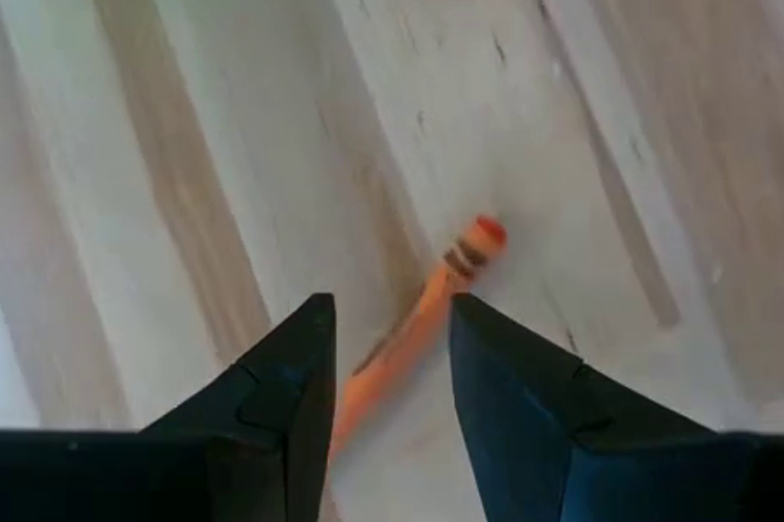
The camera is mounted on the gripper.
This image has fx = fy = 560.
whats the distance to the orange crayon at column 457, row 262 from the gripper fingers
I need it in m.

~0.027 metres

